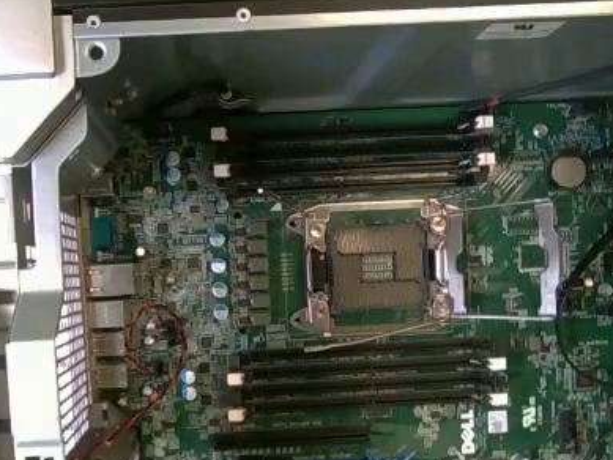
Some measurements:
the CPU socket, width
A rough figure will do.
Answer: 9 cm.
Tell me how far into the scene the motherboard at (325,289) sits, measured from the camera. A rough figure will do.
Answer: 36 cm.
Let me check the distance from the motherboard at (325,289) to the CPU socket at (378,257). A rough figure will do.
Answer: 4 cm.
